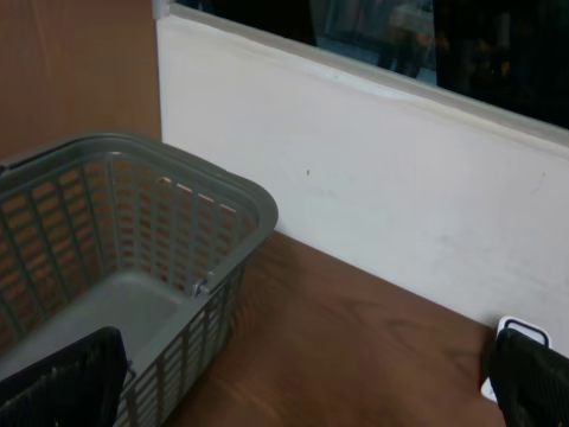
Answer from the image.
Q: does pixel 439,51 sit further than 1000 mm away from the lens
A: Nope.
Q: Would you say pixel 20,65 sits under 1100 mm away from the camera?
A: Yep.
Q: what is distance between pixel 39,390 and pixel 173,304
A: 611 mm.
